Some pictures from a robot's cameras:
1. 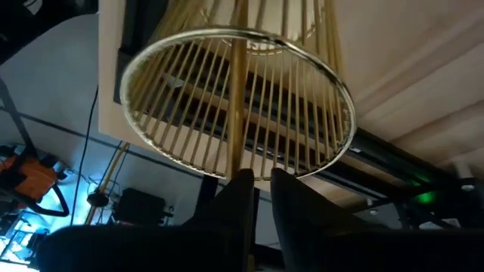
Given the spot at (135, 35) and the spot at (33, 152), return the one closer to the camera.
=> spot at (135, 35)
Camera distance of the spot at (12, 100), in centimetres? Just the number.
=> 178.7
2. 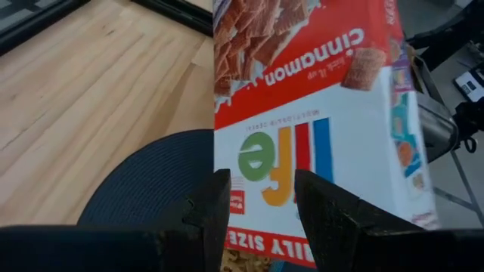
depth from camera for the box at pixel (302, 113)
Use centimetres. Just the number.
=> 21.3
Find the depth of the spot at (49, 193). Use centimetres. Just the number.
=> 29.8
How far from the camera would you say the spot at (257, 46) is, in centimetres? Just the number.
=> 25.5
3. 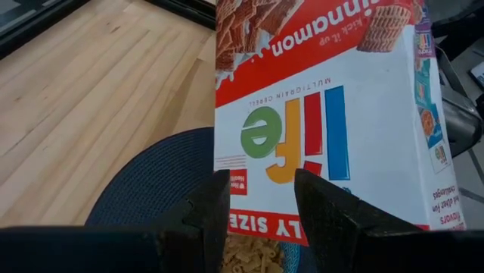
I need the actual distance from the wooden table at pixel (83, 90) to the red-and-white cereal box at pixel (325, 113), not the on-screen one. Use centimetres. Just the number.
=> 37.6
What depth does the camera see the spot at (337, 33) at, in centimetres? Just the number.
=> 18.5
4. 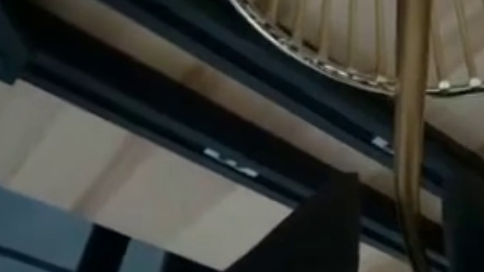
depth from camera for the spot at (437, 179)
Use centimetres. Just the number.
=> 25.0
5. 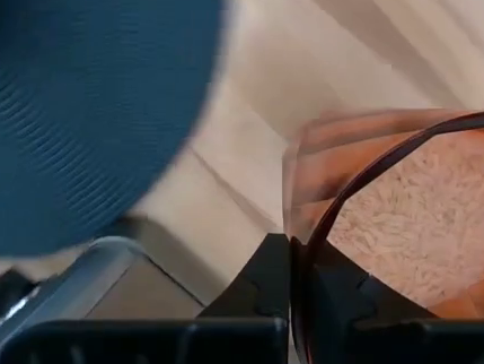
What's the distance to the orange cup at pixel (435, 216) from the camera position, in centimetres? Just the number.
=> 13.5
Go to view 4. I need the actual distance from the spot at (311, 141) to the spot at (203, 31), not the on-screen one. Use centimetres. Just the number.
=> 8.4
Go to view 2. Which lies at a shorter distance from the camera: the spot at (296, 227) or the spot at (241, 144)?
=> spot at (296, 227)
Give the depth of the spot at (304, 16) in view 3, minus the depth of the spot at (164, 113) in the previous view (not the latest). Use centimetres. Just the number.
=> -3.2
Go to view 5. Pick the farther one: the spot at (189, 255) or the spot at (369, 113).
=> spot at (189, 255)
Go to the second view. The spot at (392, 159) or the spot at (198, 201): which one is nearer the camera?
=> spot at (198, 201)
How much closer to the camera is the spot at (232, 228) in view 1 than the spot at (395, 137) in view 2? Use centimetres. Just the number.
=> 11.2
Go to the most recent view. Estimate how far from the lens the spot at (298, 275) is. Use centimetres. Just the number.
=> 9.4
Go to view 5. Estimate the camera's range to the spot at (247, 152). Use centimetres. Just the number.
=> 23.6
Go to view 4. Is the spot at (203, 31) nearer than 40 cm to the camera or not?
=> Yes
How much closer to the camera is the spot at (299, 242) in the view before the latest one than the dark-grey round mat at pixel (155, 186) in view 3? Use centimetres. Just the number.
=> 26.0
